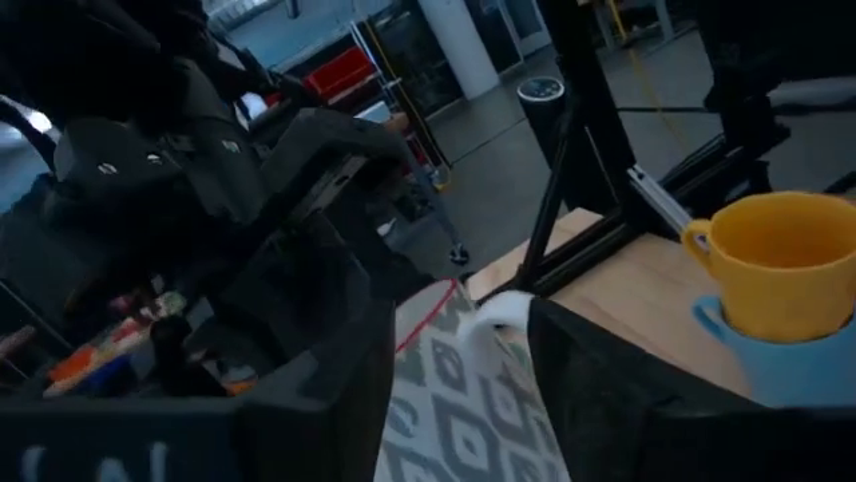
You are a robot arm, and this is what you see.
(1) Along the gripper's pointing direction, how far is the fingertip plane from the light blue mug?
A) 17.3 cm
B) 34.4 cm
Solution: A
(2) The light blue mug: left or right of the hand?
A) left
B) right
Solution: B
(3) how far the handle located at [705, 305] from gripper fingers
A) 37.2 cm
B) 17.7 cm
Solution: A
